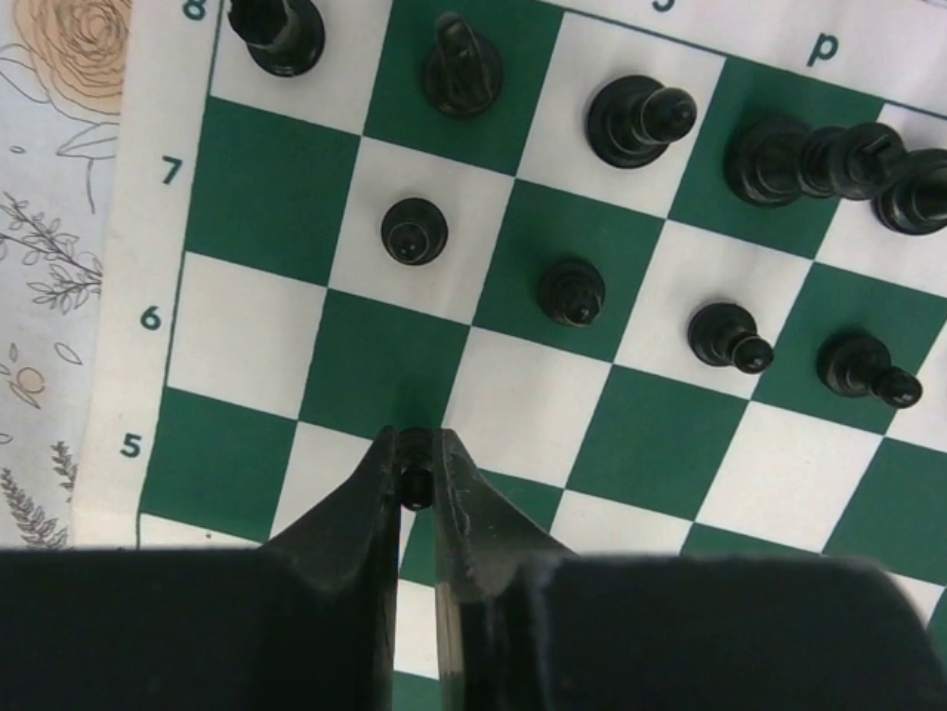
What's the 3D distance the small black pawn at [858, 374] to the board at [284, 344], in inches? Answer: 5.5 inches
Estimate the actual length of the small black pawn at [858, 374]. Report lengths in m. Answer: 0.022 metres
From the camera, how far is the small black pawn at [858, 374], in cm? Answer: 15.1 centimetres
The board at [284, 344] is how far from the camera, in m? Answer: 0.164 metres
